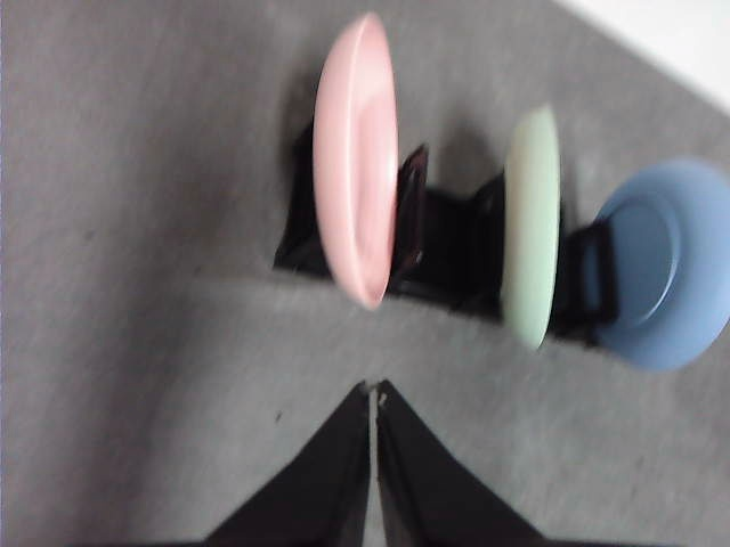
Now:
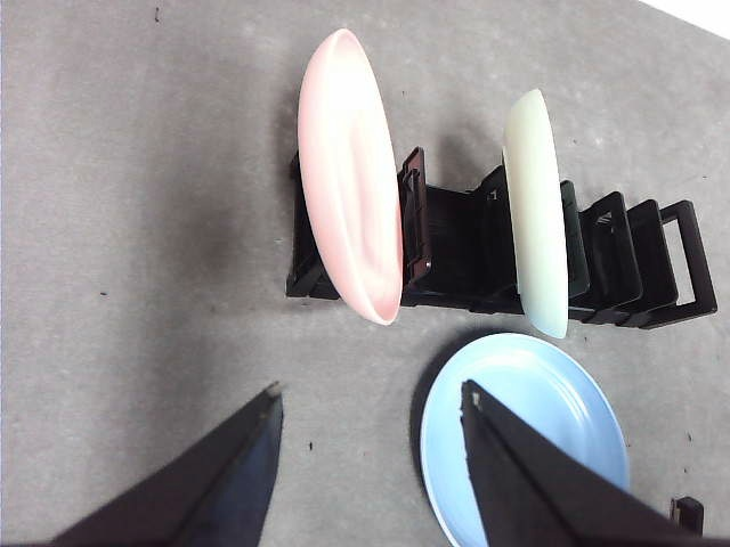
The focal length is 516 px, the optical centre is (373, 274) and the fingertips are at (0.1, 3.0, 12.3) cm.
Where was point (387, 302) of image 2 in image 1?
[374, 287]
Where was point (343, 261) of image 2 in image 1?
[343, 234]
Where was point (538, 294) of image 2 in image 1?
[522, 302]
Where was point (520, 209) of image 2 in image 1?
[516, 217]
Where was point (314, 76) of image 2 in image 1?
[338, 57]
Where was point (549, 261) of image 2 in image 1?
[537, 271]
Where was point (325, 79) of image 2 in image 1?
[350, 61]
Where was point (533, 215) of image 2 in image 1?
[528, 225]
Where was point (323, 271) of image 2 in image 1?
[316, 246]
